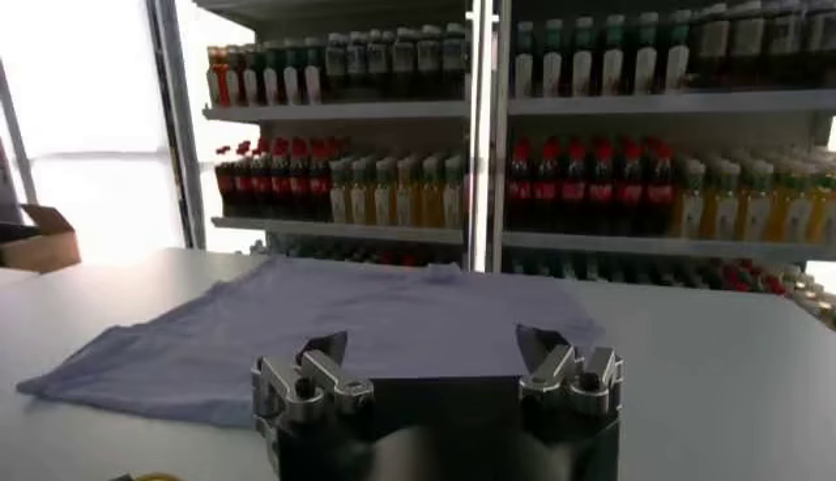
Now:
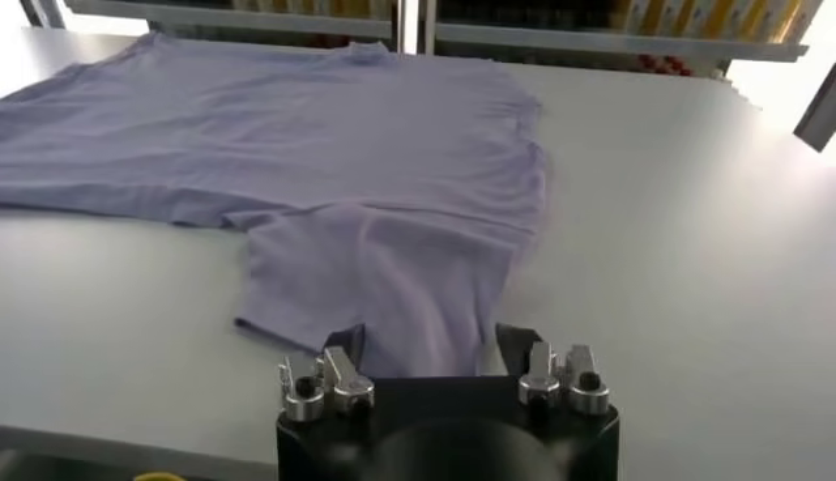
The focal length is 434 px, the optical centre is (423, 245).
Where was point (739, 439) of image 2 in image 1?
out of view
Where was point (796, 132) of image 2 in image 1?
out of view
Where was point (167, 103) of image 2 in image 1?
[280, 321]
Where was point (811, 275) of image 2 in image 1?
out of view
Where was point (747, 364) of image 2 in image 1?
out of view
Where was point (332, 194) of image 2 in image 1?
hidden
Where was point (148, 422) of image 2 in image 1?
out of view
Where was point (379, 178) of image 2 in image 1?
hidden
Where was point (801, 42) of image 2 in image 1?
out of view
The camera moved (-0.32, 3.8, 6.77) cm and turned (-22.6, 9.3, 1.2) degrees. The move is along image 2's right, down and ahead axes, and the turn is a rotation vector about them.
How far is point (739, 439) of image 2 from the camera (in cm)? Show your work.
Same point in image 1: out of view, so can't triangulate
Depth by eye: about 20.9 cm
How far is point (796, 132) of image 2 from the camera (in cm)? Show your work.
Same point in image 1: out of view, so can't triangulate
Depth by eye: about 104.8 cm
